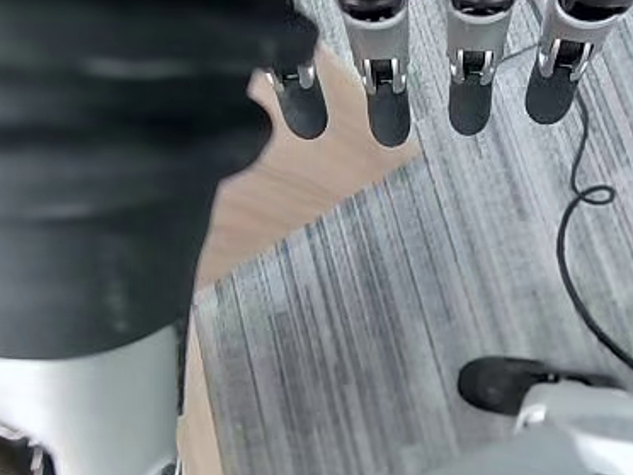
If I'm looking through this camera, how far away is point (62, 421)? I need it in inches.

About 2.9 inches from the camera.

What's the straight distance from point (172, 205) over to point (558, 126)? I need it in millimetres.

Roughly 647 millimetres in a straight line.

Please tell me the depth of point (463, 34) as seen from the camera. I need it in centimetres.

Approximately 14.8 centimetres.

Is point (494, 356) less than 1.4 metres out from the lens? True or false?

true

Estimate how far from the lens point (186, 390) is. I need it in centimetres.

The depth is 74.8 centimetres.

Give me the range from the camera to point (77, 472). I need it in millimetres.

Roughly 79 millimetres from the viewpoint.

